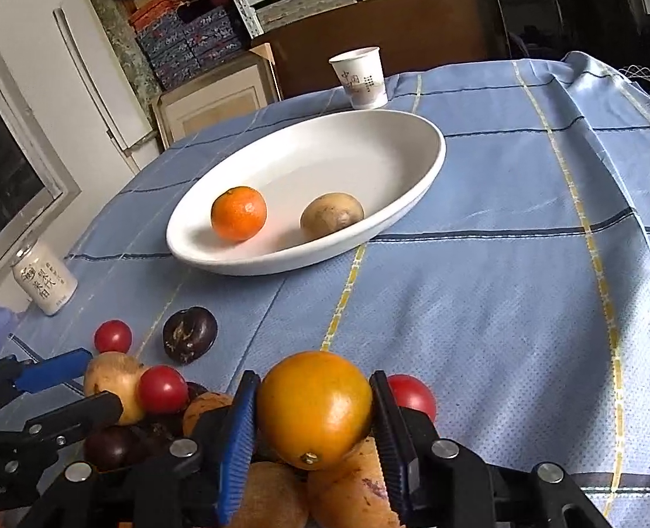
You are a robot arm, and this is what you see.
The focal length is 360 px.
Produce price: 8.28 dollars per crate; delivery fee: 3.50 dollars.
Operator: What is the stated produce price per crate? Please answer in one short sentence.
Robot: The stated produce price is 8.28 dollars per crate.
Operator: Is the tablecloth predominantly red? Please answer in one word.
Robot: No
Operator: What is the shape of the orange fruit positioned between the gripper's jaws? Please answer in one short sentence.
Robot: The fruit is round.
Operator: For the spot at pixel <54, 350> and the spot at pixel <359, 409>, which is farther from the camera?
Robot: the spot at pixel <54, 350>
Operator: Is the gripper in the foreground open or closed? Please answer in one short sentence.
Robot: The gripper is open, with its jaws apart on either side of an orange fruit.
